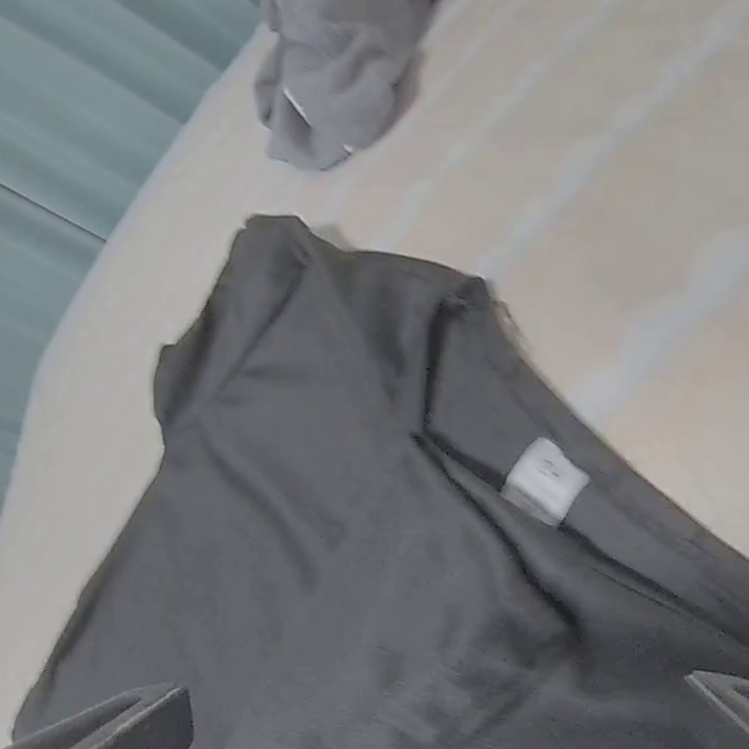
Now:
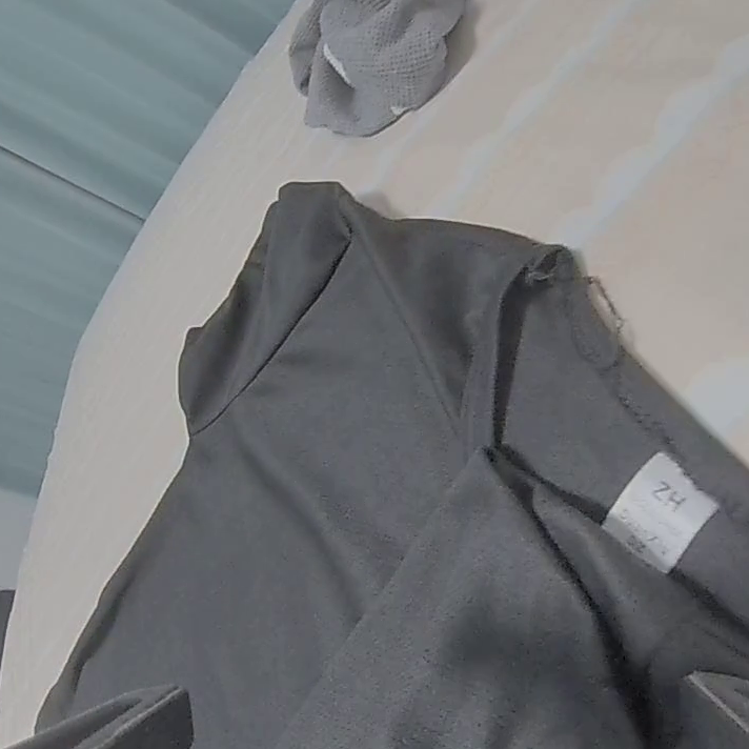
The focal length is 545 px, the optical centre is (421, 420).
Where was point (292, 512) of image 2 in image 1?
[258, 504]
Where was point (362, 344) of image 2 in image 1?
[317, 358]
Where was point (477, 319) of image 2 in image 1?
[409, 335]
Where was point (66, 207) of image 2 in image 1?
[31, 224]
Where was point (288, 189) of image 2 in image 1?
[253, 221]
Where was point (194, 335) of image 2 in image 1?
[166, 351]
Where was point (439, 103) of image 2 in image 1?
[385, 145]
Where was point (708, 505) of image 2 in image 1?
[580, 477]
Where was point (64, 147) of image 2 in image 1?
[30, 164]
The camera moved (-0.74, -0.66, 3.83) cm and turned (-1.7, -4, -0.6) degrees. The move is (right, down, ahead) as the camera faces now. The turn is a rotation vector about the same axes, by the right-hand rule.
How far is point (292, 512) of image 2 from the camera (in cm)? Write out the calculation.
In image 1: (258, 504)
Lens distortion: small
Without the rotation = (258, 504) rotated by (1.7, 4, 0.6) degrees = (298, 485)
Parallax in y = 485 - 512 = -27 px
Pixels from centre = 485 - 420 = 65 px
Depth = (focal length * move down - pixels from centre * move ahead) / parallax = (545 * (-0.66) - 65 * 3.83) / (-27) = (-359.7 - 248.95) / (-27) = -608.65 / (-27) = 22.5 cm
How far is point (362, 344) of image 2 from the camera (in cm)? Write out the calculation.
In image 1: (317, 358)
Lens distortion: small
Without the rotation = (317, 358) rotated by (1.7, 4, 0.6) degrees = (356, 341)
Parallax in x = 356 - 362 = -6 px, too small to triangulate
Depth by eye: about 22.8 cm
